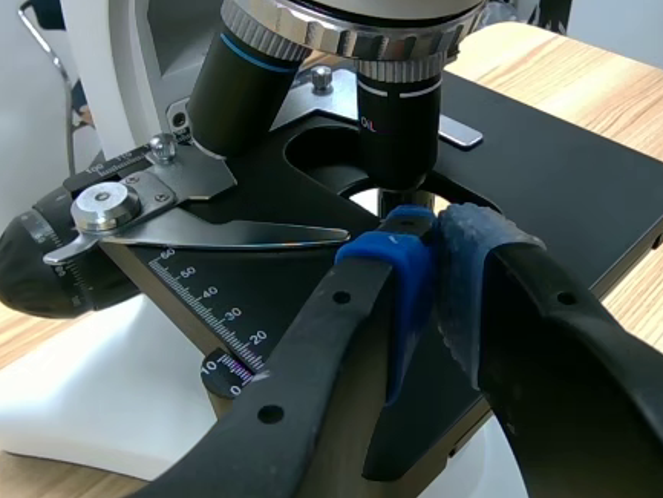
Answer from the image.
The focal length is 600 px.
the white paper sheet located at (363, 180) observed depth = Not visible
pixel of the lens = (400, 123)
